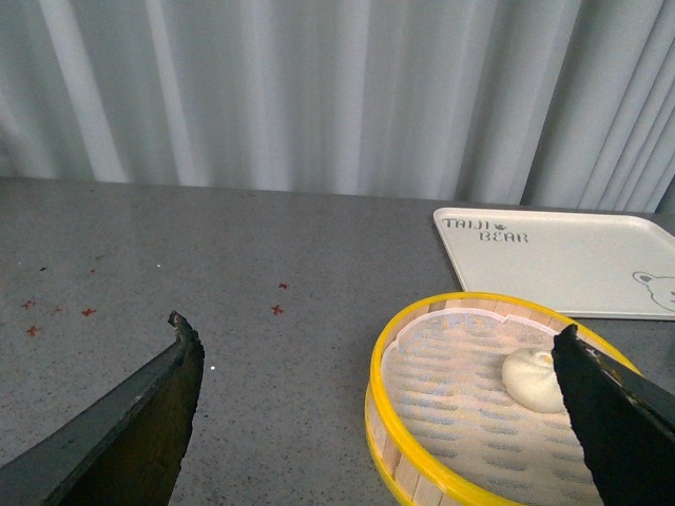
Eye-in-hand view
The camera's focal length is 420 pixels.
depth reading for the surface at (274, 436) (m) ... 0.34
distance from the surface at (248, 57) to the pleated grey curtain at pixel (317, 95) (m) ... 0.12
the pleated grey curtain at pixel (317, 95) camera distance (m) ... 0.69
distance between the surface at (564, 102) and the surface at (247, 116) (m) ... 0.52
